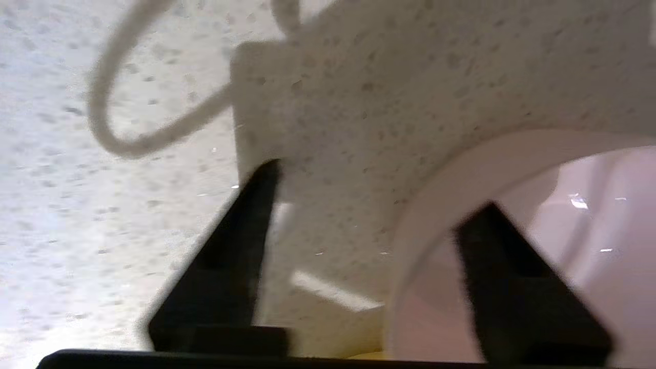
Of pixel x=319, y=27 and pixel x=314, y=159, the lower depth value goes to pixel x=319, y=27.
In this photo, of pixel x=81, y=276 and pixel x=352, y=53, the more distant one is pixel x=81, y=276.
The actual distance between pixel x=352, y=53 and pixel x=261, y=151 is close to 53 millimetres.
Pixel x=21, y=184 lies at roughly 131 millimetres from the camera.
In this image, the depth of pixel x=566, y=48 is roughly 134 millimetres.
